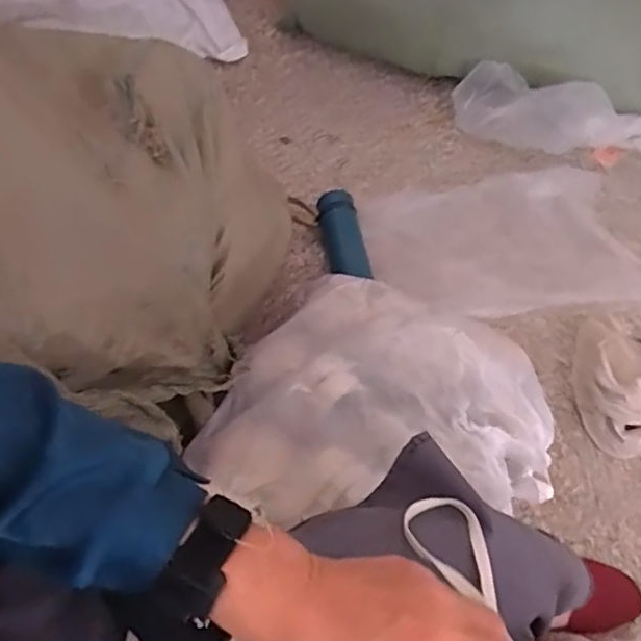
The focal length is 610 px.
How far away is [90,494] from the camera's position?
29.2 centimetres

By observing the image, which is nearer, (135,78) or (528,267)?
(135,78)

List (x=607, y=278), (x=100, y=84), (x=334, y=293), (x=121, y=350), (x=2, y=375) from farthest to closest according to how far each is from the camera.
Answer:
(x=607, y=278)
(x=334, y=293)
(x=100, y=84)
(x=121, y=350)
(x=2, y=375)

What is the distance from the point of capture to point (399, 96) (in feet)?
3.84

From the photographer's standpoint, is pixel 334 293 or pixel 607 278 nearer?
pixel 334 293

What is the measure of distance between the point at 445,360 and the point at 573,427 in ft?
1.03

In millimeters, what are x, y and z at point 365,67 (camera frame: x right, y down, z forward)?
(86, -474, 1162)

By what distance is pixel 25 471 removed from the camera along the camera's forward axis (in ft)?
0.92

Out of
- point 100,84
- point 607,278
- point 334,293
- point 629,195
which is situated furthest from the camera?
point 629,195

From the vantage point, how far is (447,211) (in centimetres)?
103.9

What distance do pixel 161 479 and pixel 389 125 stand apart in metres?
0.99

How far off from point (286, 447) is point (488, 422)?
0.752 ft

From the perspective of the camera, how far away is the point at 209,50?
1.19 metres

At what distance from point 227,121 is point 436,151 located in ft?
1.57

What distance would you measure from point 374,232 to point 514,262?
0.770 feet

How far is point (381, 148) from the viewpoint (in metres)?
1.12

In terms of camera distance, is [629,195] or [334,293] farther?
[629,195]

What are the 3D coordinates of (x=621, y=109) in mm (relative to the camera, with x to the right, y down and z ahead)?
(537, -374, 1090)

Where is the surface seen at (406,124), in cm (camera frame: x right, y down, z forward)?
(16.3, -36.9, 116.3)

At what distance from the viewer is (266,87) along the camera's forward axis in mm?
1168

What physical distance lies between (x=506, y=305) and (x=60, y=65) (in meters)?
0.69

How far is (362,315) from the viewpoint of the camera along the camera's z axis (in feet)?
2.61

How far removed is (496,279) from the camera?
978mm
